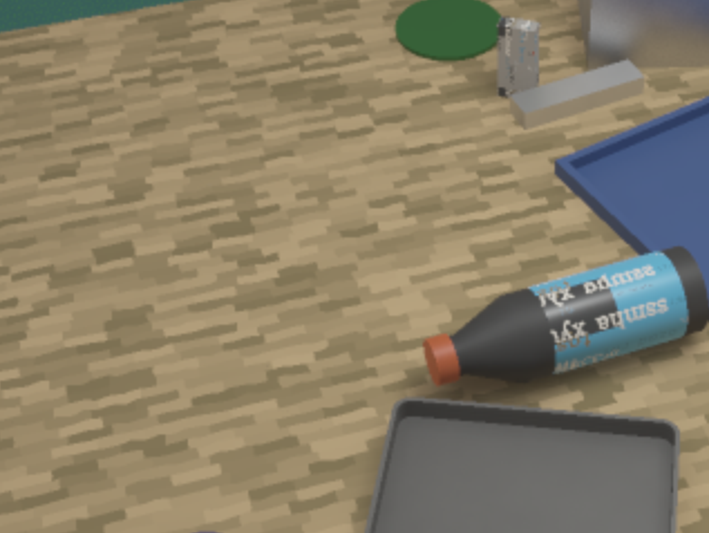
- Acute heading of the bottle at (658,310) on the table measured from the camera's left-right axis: 18°
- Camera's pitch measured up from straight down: 47°
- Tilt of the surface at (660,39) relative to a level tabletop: 90°
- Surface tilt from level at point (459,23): 0°
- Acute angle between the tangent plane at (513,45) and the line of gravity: 0°
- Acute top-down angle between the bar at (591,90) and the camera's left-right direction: 22°
